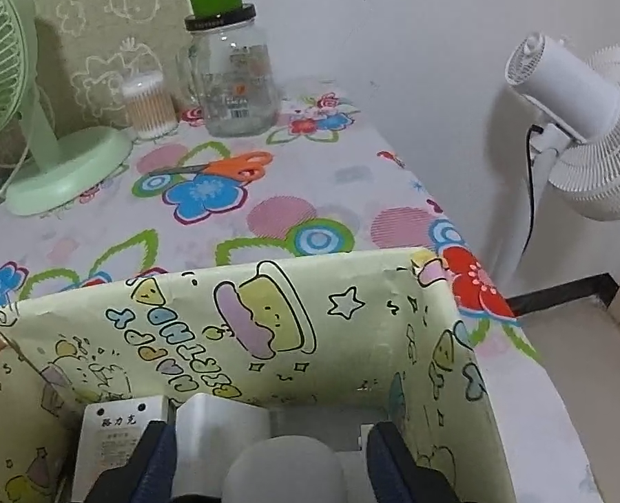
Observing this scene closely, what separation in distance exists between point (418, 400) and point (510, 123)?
685 millimetres

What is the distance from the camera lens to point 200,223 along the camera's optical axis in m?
0.34

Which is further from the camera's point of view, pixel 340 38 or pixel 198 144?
pixel 340 38

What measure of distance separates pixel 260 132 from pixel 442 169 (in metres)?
0.39

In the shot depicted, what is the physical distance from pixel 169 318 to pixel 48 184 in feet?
1.17

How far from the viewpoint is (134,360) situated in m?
0.16

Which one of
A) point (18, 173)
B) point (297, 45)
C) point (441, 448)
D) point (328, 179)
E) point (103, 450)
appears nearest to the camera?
point (441, 448)

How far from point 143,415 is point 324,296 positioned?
0.320ft

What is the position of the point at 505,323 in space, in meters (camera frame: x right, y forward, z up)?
(0.120, 0.238, -0.040)

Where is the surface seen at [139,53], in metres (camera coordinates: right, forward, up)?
(-0.212, 0.483, 0.270)

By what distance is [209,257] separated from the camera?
303mm

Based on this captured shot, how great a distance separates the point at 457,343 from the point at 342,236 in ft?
0.64

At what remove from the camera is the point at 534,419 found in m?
0.19

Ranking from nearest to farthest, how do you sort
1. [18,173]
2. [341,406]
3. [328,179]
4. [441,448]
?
[441,448]
[341,406]
[328,179]
[18,173]

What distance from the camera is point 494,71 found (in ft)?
1.98

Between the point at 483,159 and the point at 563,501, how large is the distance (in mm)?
657

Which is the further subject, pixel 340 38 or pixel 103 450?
pixel 340 38

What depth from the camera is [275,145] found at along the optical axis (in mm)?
425

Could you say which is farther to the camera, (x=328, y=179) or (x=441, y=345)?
(x=328, y=179)

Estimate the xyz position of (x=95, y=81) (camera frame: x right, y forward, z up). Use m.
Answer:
(-0.277, 0.487, 0.241)

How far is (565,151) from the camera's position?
20.94 inches

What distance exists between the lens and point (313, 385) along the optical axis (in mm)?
182

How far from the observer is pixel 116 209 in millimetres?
372
